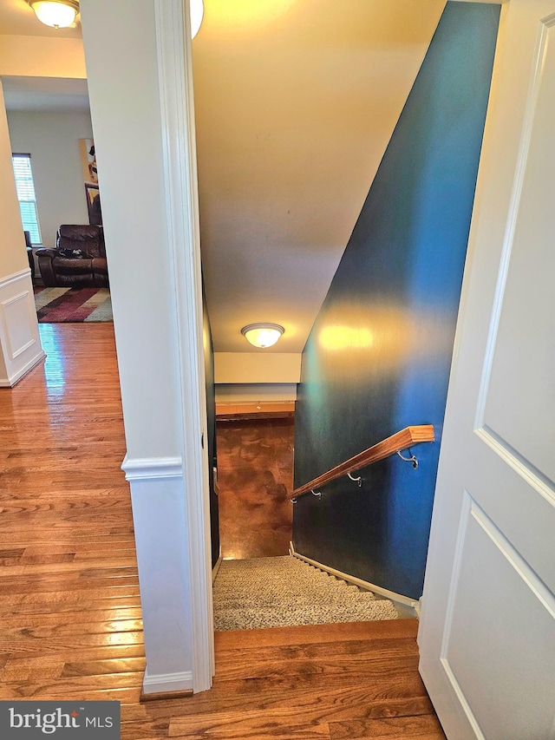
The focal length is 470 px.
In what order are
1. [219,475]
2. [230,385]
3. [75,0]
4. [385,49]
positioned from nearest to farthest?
[385,49]
[75,0]
[230,385]
[219,475]

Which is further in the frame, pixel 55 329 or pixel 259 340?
pixel 55 329

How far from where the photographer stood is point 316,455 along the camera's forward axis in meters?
3.99

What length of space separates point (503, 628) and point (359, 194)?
1.97 metres

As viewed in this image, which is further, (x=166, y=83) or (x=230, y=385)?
(x=230, y=385)

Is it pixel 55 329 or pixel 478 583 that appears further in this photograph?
pixel 55 329

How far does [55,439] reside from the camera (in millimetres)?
3035

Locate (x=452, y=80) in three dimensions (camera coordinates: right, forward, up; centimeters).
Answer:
(55, 149, 91)

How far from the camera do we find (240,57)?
1.74 metres

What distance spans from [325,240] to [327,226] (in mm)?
127

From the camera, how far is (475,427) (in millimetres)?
1206

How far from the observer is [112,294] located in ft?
3.76

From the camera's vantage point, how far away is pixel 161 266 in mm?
1132

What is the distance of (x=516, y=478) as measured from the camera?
1021mm

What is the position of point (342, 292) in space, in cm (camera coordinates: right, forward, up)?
(41, 298, 49)

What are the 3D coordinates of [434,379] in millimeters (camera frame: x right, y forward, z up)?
(547, 1649, -33)

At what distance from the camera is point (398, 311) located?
2.00 meters

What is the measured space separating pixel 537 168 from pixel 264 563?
3440mm

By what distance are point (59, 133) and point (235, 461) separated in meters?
5.79

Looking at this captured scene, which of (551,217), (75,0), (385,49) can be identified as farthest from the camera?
(75,0)

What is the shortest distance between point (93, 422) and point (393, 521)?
2.17 meters

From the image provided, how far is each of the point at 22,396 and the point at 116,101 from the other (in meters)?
3.16

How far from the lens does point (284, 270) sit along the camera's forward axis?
120 inches
